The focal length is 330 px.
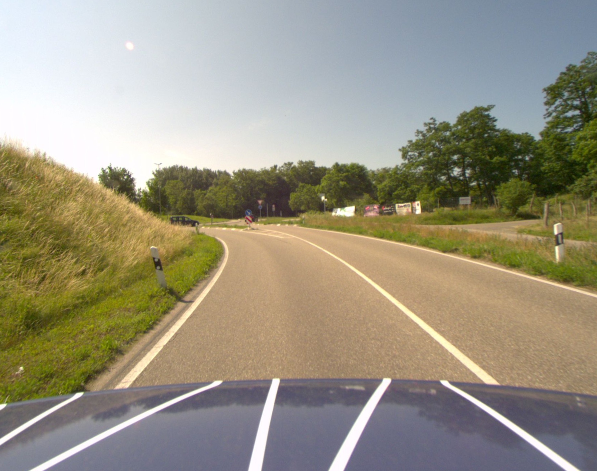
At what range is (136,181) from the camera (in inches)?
2550

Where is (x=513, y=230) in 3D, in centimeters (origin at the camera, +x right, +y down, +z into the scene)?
(1359, -38, 2184)

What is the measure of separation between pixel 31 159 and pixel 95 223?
4945 millimetres

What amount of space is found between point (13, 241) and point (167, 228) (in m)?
12.5

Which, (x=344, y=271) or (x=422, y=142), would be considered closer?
(x=344, y=271)

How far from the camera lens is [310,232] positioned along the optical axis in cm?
2387

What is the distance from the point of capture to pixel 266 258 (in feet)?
38.9

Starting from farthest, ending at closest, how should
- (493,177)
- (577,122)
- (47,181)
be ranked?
1. (493,177)
2. (577,122)
3. (47,181)

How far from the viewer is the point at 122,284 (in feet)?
25.4

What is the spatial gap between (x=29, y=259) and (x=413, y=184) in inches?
2803

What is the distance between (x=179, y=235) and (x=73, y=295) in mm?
13936

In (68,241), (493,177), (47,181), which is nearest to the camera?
(68,241)

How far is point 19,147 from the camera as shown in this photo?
12950 millimetres

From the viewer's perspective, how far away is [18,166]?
12.1 m

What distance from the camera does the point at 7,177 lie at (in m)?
9.86

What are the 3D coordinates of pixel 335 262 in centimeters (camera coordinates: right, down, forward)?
(111, 80, 1022)

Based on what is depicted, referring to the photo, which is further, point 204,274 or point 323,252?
point 323,252

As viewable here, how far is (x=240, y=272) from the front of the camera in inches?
366

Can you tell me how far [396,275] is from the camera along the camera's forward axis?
317 inches

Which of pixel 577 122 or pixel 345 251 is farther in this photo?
pixel 577 122

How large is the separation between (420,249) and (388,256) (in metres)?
1.75

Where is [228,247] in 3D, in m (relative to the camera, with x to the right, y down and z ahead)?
(-3.66, 0.57, 16.93)

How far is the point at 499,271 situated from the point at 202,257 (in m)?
8.74
